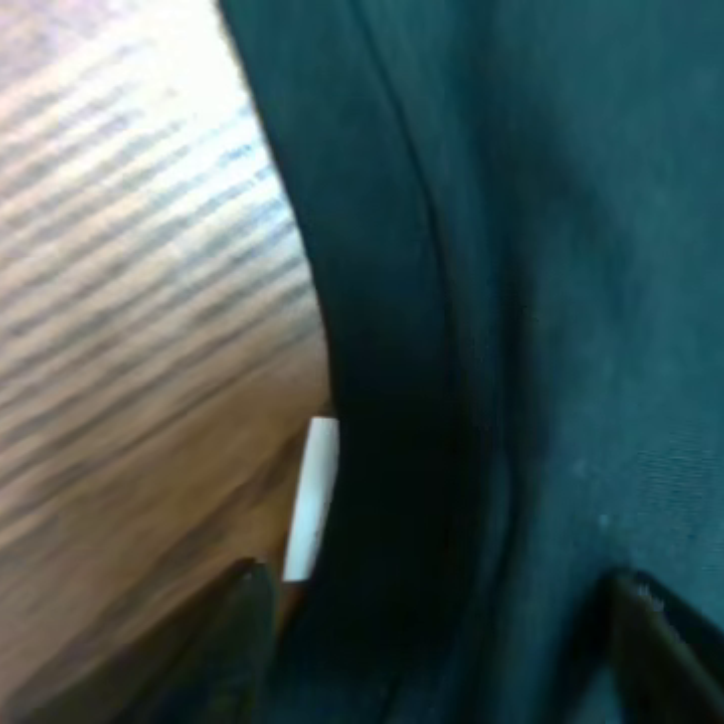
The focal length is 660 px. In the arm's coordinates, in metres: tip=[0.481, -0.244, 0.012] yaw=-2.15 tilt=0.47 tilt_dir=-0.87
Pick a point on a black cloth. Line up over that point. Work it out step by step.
Black cloth: at (692, 222)
Where the gripper would land: (430, 567)
Error right in the image ≈ 0.044 m
Error up in the image ≈ 0.059 m
Image right, in the arm's axes = (cos(yaw), sin(yaw)) = (cos(-2.15), sin(-2.15)) = (-0.547, -0.837)
Image up, in the arm's axes = (-sin(yaw), cos(yaw)) = (0.837, -0.547)
Move = error right × image right + error up × image up = 0.044 × (-0.547, -0.837) + 0.059 × (0.837, -0.547) = (0.025, -0.069) m
Goal = tip + move = (0.481, -0.244) + (0.025, -0.069) = (0.506, -0.313) m
Length of the move = √(0.025² + (-0.069)²) = 0.073 m
Already lined up (within 0.02 m)? 0.073 ≥ 0.02, so no
